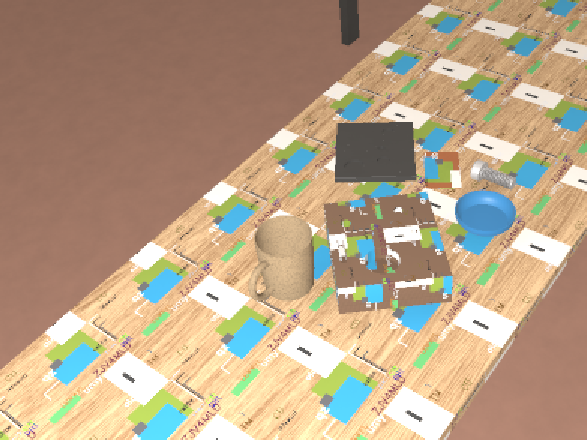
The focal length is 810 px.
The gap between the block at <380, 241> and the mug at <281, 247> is 2.4 centimetres.
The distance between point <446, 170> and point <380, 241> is 23.0 centimetres.
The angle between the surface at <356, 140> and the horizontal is 0°.
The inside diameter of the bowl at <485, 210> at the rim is 8.1 centimetres.
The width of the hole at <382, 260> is 4.7 centimetres.
